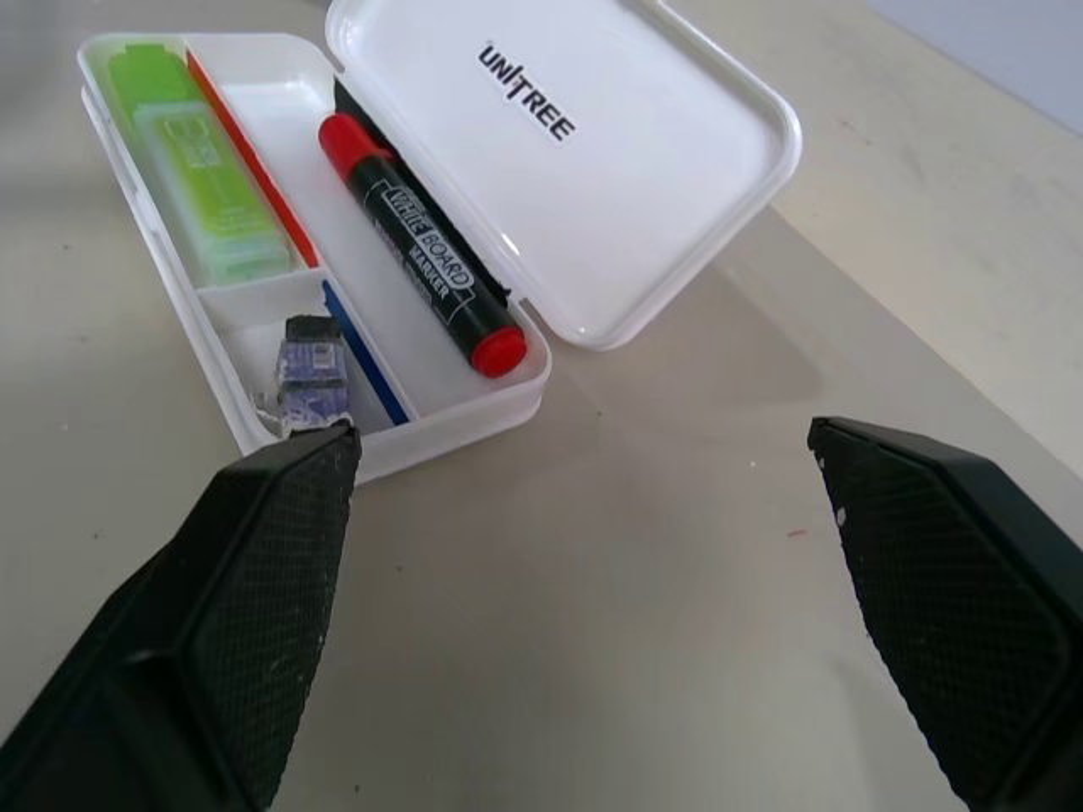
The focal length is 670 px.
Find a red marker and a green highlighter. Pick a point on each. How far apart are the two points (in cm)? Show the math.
Red marker: at (486, 334), depth ≈ 18.5 cm
Green highlighter: at (234, 237), depth ≈ 18.8 cm
Difference in the image plane ≈ 7.7 cm
Depth difference = 18.8 - 18.5 = 0.3 cm
Total distance = √(difference in the image plane² + depth difference²) = √(7.7² + 0.3²) = 7.7 cm
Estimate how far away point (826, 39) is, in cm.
50.1
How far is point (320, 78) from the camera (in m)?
0.26
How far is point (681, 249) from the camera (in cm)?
18.5
